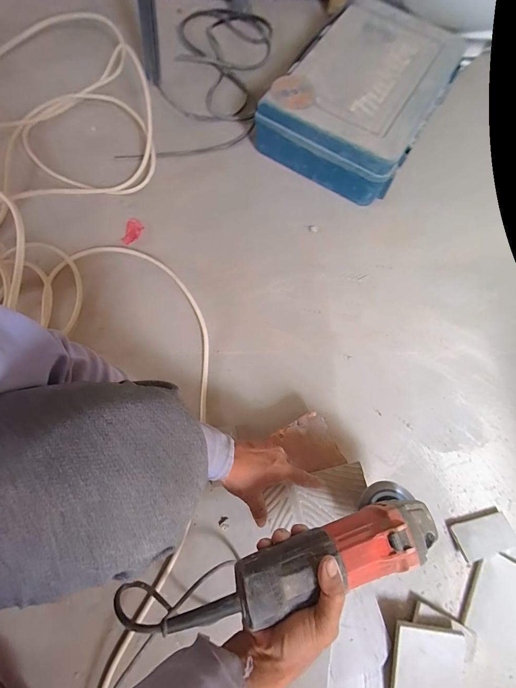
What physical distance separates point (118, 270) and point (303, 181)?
0.440 metres

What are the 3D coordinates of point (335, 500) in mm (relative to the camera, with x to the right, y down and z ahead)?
(112, 229, 449)

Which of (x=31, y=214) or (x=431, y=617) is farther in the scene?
(x=31, y=214)

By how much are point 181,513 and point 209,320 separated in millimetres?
439

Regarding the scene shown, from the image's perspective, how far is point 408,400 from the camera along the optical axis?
0.566 meters

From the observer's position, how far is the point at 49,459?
0.152 m

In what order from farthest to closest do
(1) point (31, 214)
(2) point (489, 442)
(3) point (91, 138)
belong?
(3) point (91, 138), (1) point (31, 214), (2) point (489, 442)

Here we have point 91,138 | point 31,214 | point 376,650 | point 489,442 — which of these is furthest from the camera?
point 91,138

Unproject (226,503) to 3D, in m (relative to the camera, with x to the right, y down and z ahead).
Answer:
(-0.051, 0.256, 0.490)

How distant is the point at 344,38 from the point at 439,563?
40.99 inches

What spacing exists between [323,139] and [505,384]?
0.576m

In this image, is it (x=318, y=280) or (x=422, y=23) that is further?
(x=422, y=23)

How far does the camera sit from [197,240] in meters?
0.640

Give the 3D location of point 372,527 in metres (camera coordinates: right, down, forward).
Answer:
(0.122, 0.197, 0.329)

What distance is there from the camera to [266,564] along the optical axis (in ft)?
0.973

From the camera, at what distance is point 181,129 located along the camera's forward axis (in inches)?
28.51

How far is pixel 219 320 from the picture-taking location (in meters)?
0.586

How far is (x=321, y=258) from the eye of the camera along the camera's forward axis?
647mm

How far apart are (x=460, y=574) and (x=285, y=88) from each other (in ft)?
2.988

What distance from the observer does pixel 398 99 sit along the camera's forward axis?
644mm

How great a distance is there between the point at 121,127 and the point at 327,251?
0.523 metres

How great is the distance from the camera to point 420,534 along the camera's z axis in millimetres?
335
